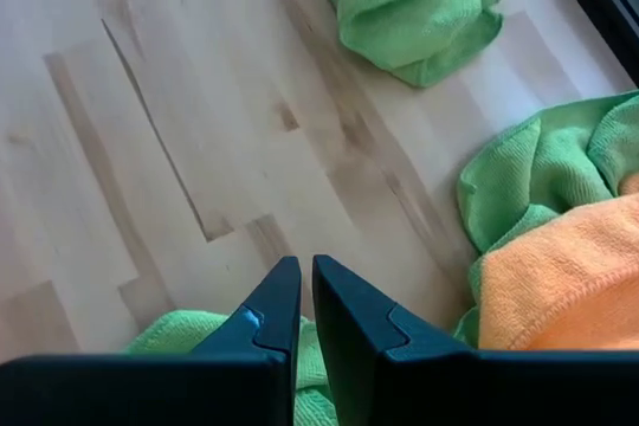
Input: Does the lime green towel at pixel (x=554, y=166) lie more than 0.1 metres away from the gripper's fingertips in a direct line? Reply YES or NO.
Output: YES
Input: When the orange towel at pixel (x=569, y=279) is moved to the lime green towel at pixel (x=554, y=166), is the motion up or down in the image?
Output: Up
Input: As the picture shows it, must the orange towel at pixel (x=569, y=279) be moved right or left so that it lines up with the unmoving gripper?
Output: Left
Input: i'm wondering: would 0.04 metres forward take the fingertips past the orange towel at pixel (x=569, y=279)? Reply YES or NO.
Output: NO
